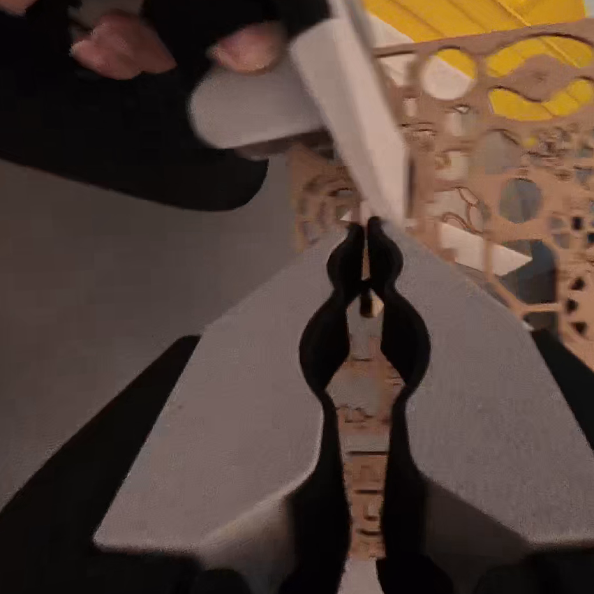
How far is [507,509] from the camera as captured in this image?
6.6cm

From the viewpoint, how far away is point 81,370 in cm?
24.6

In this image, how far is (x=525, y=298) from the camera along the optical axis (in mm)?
185

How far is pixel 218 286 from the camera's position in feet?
0.98

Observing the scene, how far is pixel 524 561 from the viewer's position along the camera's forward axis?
2.42 inches

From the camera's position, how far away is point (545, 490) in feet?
0.22

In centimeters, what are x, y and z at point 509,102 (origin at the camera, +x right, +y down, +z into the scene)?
(7.0, -6.4, 17.5)

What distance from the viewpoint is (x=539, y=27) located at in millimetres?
156

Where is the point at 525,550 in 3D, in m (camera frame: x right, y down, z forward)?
(0.026, 0.029, 0.062)

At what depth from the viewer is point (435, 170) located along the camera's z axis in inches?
6.60

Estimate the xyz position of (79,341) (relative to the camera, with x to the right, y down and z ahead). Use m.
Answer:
(-0.089, 0.018, 0.250)

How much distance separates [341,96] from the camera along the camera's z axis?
0.15 meters
